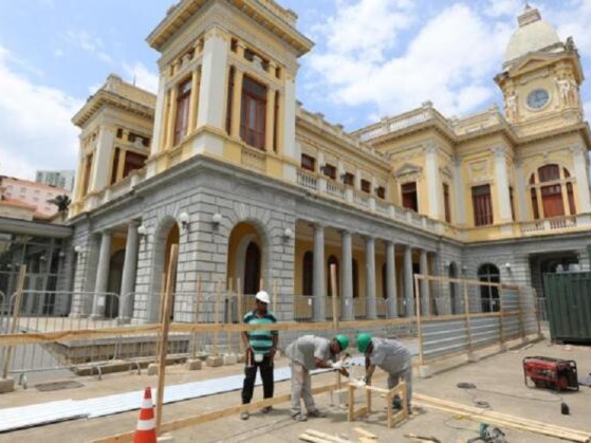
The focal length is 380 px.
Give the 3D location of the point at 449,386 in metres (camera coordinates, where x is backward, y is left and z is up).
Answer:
(-7.58, -3.10, -3.31)

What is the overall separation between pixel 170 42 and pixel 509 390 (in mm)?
16805

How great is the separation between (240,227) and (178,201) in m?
3.90

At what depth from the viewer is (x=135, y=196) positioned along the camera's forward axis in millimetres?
15633

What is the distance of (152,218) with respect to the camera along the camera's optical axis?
14.4m

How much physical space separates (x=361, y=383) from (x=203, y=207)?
8.17 metres

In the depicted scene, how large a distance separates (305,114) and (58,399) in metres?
17.3

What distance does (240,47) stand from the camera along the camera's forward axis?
47.7 ft

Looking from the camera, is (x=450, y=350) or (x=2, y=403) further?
(x=450, y=350)

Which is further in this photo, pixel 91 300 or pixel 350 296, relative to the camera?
pixel 91 300

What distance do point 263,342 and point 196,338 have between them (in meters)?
4.89

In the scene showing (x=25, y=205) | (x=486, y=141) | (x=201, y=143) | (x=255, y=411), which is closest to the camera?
(x=255, y=411)

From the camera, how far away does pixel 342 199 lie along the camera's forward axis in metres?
17.6

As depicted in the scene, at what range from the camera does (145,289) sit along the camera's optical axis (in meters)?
14.0

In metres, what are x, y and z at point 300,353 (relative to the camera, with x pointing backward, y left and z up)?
(-5.62, -0.08, -1.94)

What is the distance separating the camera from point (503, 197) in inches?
985

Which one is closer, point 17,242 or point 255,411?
point 255,411

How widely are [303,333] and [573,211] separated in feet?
71.3

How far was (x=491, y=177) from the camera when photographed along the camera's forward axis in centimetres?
2564

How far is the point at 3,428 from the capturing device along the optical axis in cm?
490

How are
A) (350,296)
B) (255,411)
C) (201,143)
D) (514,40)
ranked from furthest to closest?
(514,40) > (350,296) > (201,143) > (255,411)

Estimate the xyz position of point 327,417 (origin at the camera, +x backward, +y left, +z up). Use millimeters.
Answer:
(-5671, -477, -2906)

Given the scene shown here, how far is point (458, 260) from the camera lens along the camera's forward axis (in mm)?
25789
